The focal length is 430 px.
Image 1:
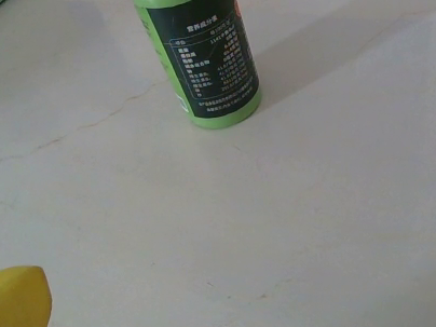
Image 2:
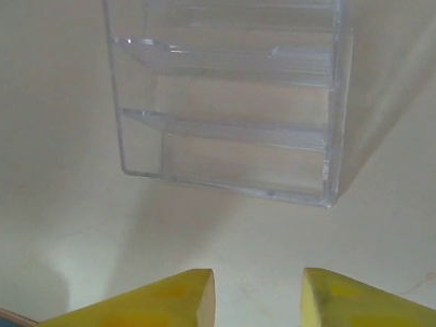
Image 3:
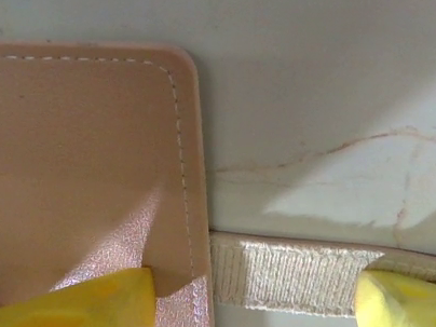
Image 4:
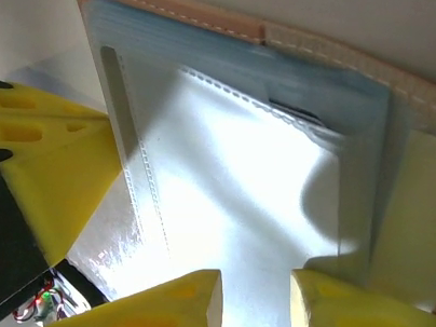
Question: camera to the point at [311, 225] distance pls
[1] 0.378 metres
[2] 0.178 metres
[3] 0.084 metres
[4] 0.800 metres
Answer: 3

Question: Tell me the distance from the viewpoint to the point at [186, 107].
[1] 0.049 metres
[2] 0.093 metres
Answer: 2

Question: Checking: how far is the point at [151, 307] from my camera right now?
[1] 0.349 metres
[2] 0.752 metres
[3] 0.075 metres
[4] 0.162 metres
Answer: 3

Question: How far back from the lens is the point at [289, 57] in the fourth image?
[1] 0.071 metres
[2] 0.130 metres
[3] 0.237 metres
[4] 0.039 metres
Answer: 1

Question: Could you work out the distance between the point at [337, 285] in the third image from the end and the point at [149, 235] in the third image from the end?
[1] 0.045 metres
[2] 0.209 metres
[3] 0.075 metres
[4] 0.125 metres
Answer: 2

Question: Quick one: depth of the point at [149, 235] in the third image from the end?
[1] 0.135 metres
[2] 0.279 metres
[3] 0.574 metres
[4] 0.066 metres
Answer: 2

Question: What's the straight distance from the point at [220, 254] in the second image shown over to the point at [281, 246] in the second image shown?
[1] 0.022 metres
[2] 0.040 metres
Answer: 2

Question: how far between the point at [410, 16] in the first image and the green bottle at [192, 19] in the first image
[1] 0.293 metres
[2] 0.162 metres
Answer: 2

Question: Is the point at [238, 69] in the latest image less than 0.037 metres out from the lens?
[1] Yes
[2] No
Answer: 2

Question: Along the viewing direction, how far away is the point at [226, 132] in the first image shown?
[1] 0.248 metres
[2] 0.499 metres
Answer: 1

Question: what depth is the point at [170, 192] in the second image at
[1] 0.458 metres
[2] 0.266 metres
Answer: 2

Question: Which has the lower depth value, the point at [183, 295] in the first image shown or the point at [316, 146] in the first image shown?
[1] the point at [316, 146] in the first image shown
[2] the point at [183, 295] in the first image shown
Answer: 2

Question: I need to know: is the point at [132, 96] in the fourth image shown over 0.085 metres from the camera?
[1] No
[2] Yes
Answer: 2

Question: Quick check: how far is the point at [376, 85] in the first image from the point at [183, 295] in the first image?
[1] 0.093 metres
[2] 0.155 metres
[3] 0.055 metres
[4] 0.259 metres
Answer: 2

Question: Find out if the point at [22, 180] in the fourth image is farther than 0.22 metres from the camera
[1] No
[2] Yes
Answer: 1

